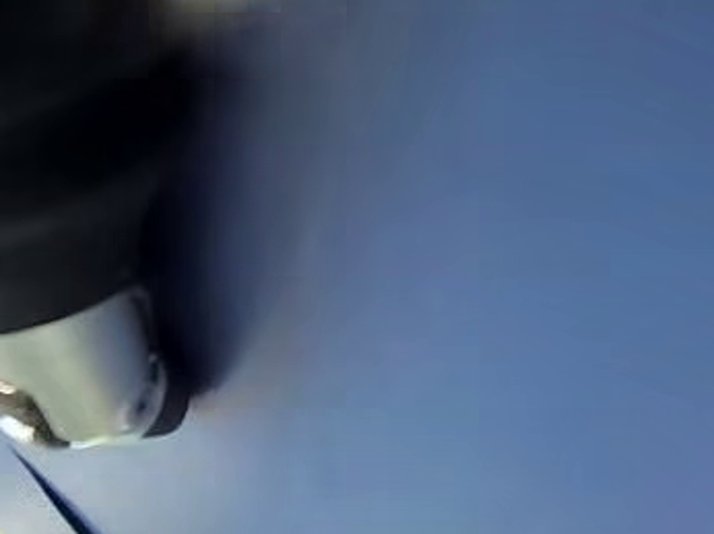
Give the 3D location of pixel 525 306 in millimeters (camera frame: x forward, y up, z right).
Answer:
(63, -4, 16)

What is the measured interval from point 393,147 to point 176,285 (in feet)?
0.16

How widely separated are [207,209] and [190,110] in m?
0.01

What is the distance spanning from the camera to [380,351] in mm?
76

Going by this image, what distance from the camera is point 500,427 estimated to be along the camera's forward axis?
0.236 ft

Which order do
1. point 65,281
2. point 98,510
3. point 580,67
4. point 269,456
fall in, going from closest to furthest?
1. point 580,67
2. point 65,281
3. point 269,456
4. point 98,510

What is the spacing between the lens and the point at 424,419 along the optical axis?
0.255 feet

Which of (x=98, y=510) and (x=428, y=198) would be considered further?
(x=98, y=510)

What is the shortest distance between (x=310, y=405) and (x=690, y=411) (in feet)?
0.16

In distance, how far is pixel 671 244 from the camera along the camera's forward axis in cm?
5.4

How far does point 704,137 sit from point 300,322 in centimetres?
5.0

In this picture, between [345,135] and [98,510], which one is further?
[98,510]

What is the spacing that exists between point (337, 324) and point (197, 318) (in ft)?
0.09

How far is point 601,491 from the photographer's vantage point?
2.72 inches

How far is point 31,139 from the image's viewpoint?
2.49 inches

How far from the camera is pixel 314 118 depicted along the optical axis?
65 millimetres

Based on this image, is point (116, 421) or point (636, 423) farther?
point (116, 421)

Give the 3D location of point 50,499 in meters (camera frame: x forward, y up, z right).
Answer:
(0.162, -0.061, -0.081)

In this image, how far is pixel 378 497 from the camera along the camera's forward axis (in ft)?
0.30

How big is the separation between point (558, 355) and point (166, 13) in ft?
0.17

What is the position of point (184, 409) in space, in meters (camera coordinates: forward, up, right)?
(0.101, -0.023, -0.028)

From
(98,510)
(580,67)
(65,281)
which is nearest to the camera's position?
(580,67)

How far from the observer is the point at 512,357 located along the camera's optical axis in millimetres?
66
